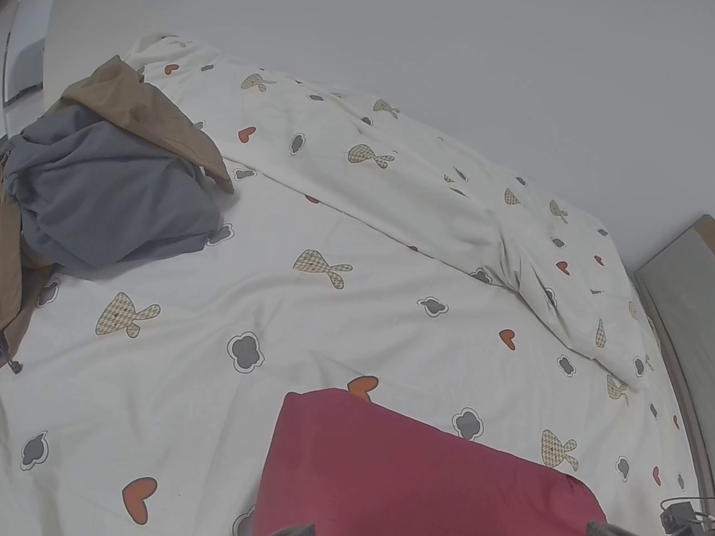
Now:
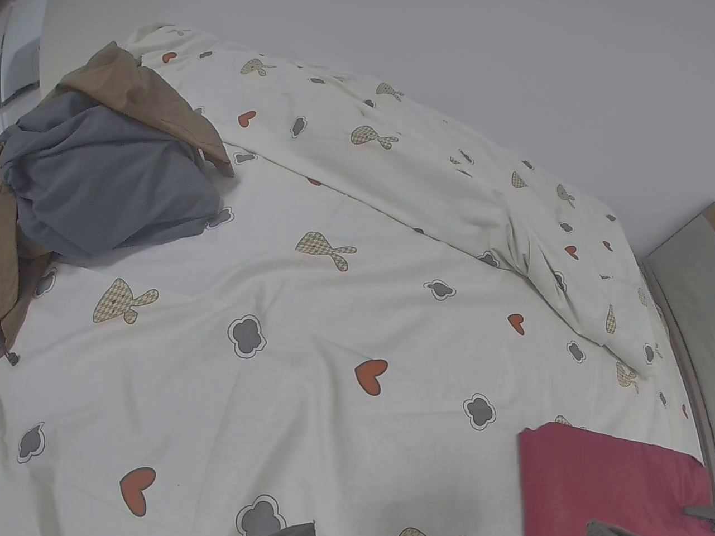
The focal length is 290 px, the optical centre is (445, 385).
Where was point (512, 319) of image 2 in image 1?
[503, 334]
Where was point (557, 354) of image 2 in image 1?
[547, 368]
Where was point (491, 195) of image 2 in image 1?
[483, 214]
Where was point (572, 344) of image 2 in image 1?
[563, 358]
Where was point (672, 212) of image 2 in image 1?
[664, 226]
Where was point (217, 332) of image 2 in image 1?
[217, 347]
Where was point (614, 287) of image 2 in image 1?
[604, 302]
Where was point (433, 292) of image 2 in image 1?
[427, 309]
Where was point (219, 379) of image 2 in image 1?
[219, 393]
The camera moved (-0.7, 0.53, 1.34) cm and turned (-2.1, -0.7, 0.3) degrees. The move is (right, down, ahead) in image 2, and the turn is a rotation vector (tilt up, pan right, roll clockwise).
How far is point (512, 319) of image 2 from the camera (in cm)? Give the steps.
In image 1: (503, 334)
Lens distortion: small
Corrected for the turn = (503, 334) rotated by (2.1, 0.7, -0.3) degrees = (507, 323)
Parallax in x = 507 - 512 = -5 px, too small to triangulate
Depth by eye ≈ 47.2 cm
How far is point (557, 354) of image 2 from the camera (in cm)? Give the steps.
In image 1: (547, 368)
Lens distortion: small
Corrected for the turn = (547, 368) rotated by (2.1, 0.7, -0.3) degrees = (551, 357)
Parallax in x = 551 - 557 = -6 px, too small to triangulate
Depth by eye ≈ 49.0 cm
